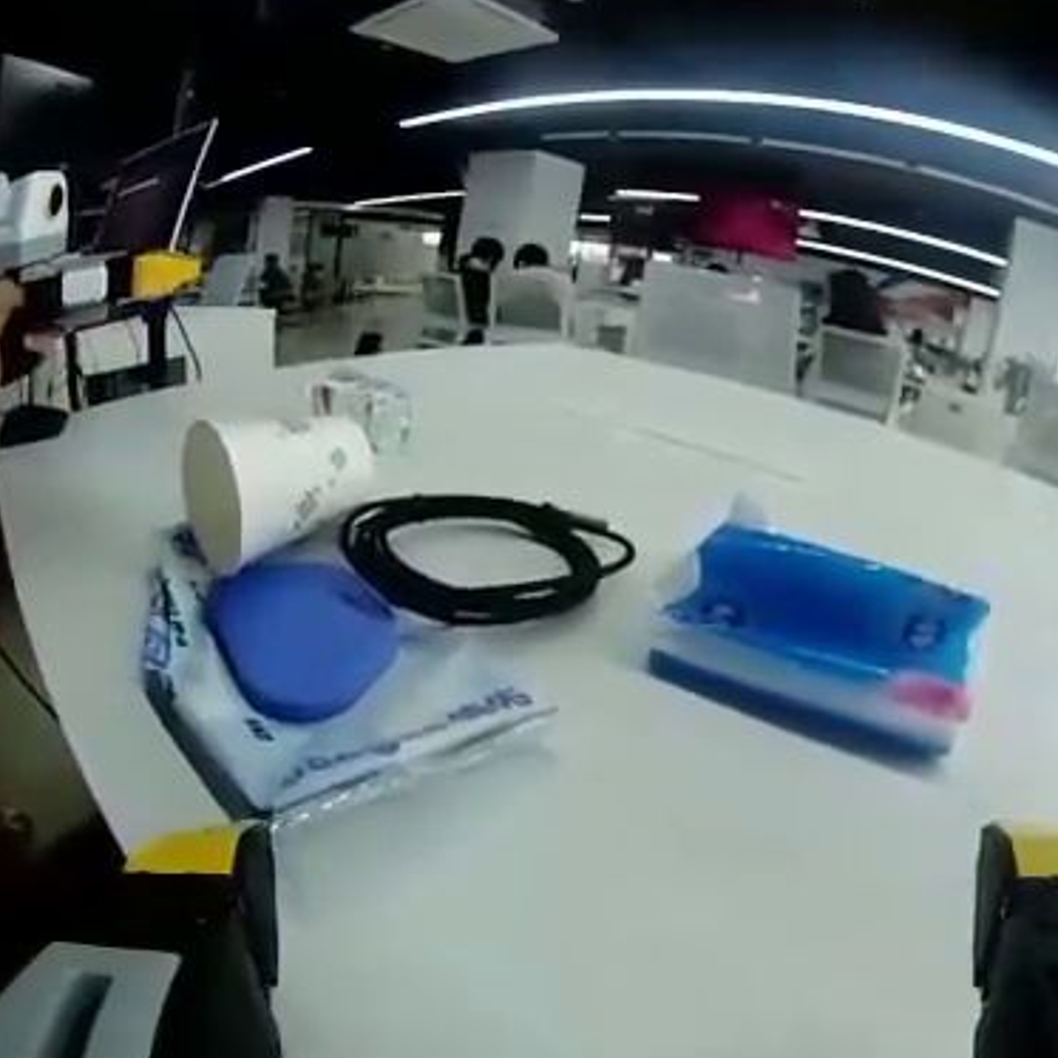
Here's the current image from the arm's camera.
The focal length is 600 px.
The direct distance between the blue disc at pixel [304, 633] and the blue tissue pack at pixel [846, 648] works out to 222 mm.
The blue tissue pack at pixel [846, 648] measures 76 mm across.
